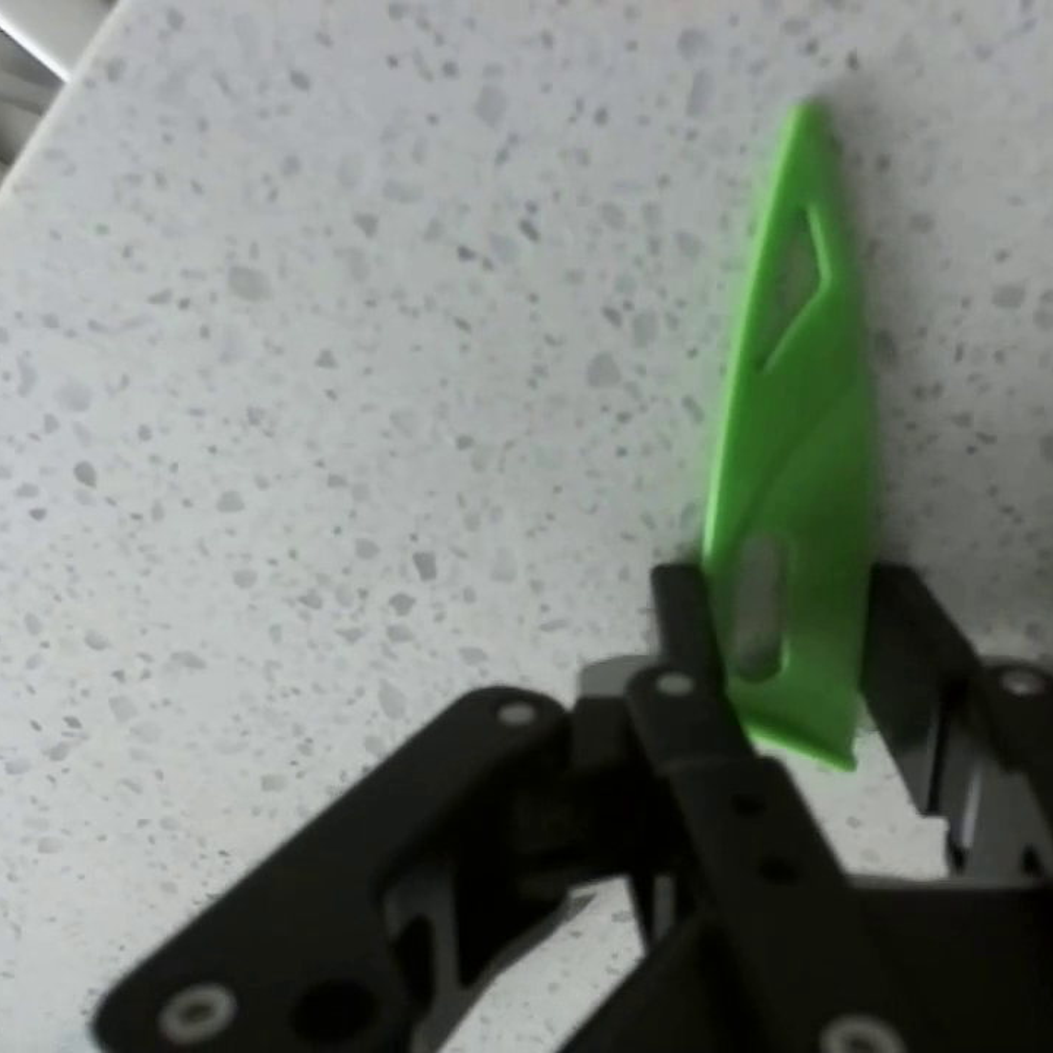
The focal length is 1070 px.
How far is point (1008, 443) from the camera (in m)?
0.157
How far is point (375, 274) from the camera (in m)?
0.147
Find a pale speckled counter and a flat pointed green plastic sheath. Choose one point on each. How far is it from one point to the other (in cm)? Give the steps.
Pale speckled counter: at (299, 440), depth: about 15.9 cm
Flat pointed green plastic sheath: at (810, 410), depth: about 15.1 cm
Difference across the image: about 7.4 cm
Depth difference = 15.9 - 15.1 = 0.8 cm
Total distance = sqrt(difference across the image^2 + depth difference^2) = sqrt(7.4^2 + 0.8^2) = 7.4 cm
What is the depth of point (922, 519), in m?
0.164
